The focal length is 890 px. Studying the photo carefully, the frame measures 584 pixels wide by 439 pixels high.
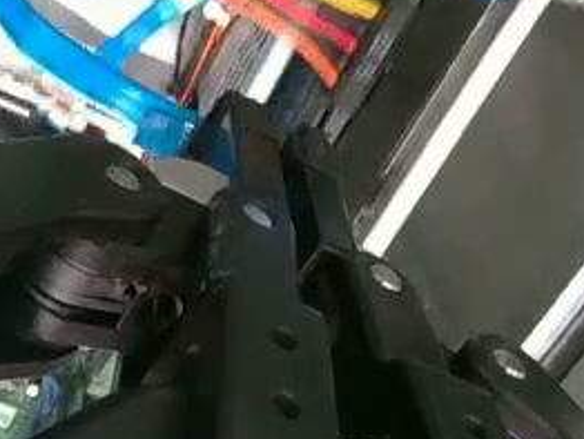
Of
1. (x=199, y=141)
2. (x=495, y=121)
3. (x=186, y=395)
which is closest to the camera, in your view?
(x=186, y=395)

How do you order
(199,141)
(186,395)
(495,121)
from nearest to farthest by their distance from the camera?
1. (186,395)
2. (199,141)
3. (495,121)

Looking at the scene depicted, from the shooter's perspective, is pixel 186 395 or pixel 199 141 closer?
pixel 186 395

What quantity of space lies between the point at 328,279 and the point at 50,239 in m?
0.046

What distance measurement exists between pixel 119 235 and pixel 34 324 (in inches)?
0.58

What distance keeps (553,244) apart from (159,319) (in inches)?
5.93

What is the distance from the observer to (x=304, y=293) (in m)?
0.132

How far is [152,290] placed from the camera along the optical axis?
113mm

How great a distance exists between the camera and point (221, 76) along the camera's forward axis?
23.7 cm

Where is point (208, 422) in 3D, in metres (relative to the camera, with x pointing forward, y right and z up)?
(0.078, -0.007, -0.018)

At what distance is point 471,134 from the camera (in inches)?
12.60

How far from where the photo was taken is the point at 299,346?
92 millimetres

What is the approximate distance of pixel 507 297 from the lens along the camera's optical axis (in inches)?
9.91

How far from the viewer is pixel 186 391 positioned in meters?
0.088

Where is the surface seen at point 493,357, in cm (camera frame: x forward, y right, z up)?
(12.2, 2.7, -1.9)

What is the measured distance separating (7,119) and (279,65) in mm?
123

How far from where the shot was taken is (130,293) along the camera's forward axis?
11.2 centimetres

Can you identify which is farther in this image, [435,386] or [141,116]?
[141,116]

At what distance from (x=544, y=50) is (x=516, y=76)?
1.6cm

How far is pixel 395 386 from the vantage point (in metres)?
0.103

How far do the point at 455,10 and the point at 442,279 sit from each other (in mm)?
131

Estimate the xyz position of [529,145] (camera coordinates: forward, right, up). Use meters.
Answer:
(0.275, 0.071, 0.022)
